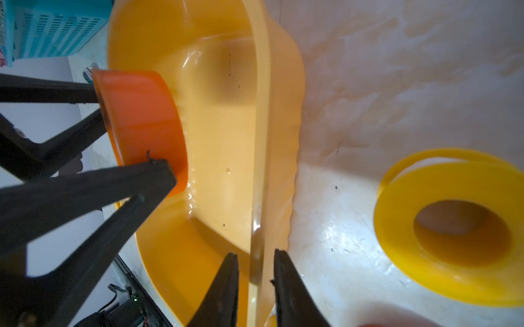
1. How far do I shift left or right to line up with the plain yellow spool near (459, 224)?
[a] right: 10 cm [b] left: 10 cm
[a]
